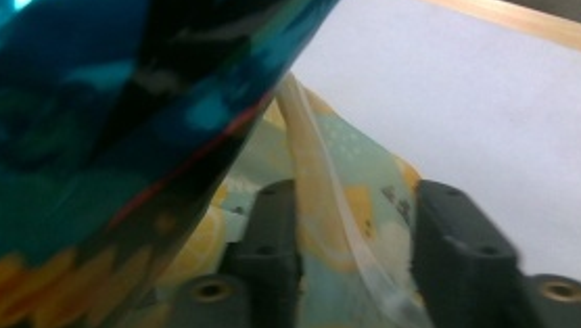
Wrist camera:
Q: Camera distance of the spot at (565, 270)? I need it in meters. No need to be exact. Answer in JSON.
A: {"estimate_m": 0.20}
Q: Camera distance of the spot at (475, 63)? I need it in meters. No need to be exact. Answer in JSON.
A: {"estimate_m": 0.32}
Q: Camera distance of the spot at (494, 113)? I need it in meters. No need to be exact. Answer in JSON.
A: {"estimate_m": 0.28}
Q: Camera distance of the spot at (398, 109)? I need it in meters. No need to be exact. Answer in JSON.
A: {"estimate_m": 0.30}
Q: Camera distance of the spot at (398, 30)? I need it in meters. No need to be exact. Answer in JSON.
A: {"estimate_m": 0.37}
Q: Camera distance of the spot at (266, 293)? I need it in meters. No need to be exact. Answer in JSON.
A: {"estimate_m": 0.07}
